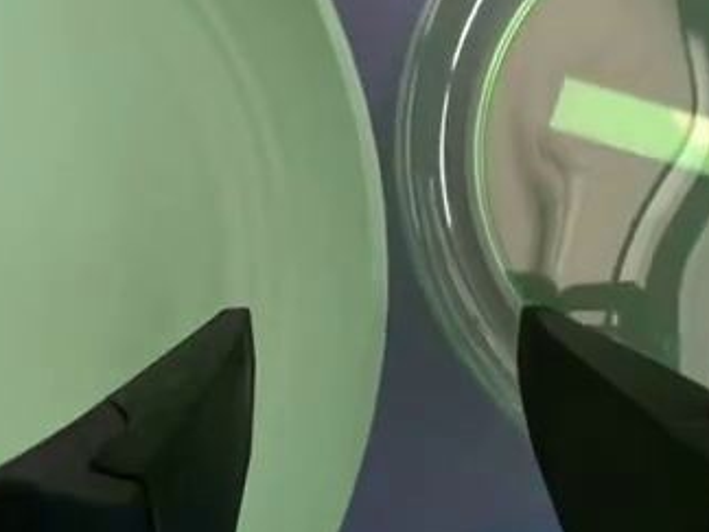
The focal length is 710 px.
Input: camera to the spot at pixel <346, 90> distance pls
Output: 16.8 centimeters
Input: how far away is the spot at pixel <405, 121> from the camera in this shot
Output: 16.7 centimeters
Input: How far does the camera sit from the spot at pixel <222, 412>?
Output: 8.1 centimeters
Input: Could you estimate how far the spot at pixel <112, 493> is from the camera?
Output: 5.6 centimeters
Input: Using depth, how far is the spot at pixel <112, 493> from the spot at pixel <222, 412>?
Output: 2.6 centimeters
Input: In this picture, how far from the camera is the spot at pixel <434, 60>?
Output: 16.5 centimeters
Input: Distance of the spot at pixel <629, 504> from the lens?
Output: 7.8 centimeters
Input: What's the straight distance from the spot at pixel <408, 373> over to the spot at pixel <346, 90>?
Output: 6.9 centimeters
